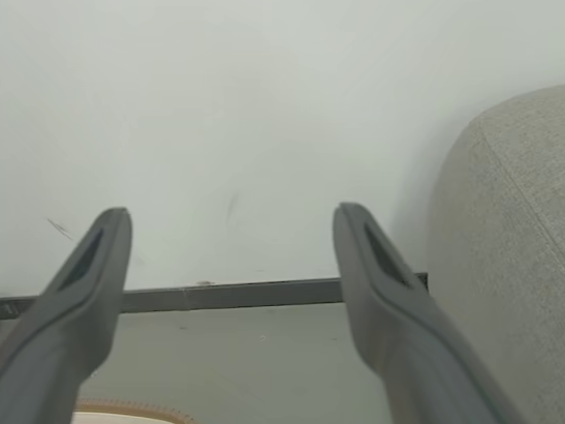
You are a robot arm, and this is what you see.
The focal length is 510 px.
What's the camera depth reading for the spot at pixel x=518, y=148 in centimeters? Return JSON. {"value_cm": 41.5}
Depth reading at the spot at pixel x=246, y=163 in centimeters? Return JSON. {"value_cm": 61.6}
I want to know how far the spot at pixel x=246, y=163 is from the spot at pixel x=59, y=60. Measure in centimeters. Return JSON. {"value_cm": 24.5}
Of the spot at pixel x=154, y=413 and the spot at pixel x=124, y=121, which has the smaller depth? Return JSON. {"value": "spot at pixel x=154, y=413"}
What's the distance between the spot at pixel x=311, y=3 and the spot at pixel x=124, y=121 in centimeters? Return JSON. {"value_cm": 24.8}
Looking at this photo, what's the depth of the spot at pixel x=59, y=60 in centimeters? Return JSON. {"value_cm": 53.9}
